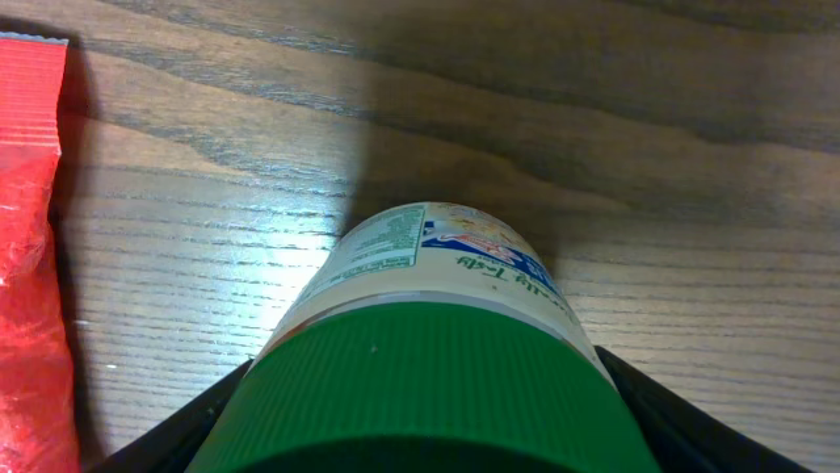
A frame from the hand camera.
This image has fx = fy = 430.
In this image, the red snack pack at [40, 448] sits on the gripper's left.
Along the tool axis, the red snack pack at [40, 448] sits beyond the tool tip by 2 cm.
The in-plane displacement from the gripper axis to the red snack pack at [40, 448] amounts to 11 cm to the left and 4 cm down.
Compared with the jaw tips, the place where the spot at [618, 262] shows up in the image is higher.
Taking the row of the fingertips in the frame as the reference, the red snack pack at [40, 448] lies below it.
